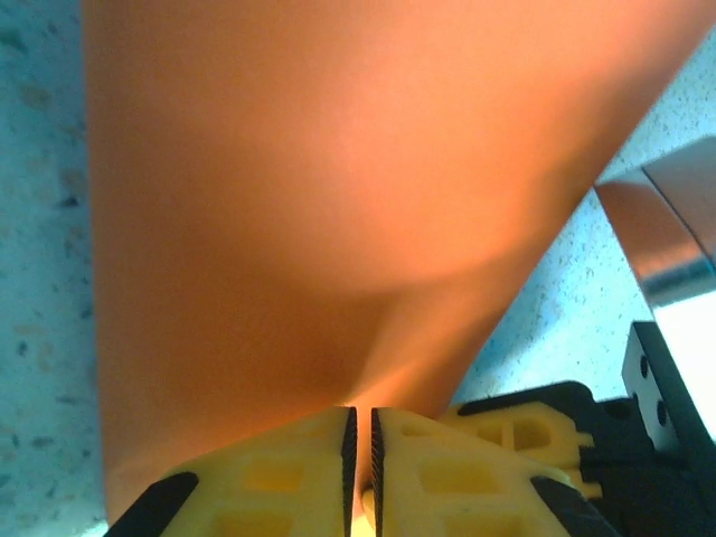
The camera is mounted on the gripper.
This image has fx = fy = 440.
Report the depth value at the sheet at x=335, y=201. Don't use digits.
Answer: eight centimetres
How far is the spot at x=312, y=327 from where the picture was taken? Don't use digits.
Answer: eight centimetres
distance camera the spot at x=512, y=378
Don't use digits.
Answer: eighteen centimetres
What's the depth to the spot at x=206, y=203? Don't use digits.
Answer: six centimetres
Is the separation between the spot at x=111, y=261 and the camera under 10 centimetres? Answer yes or no.
Answer: yes
How far off is the spot at x=279, y=173 from whoever took this picture? Don't use digits.
Answer: seven centimetres
depth from camera for the spot at x=252, y=180
Don't use digits.
Answer: seven centimetres
How far is it from the spot at x=206, y=203 over to the sheet at x=335, y=201? Don't use digits.
Answer: two centimetres
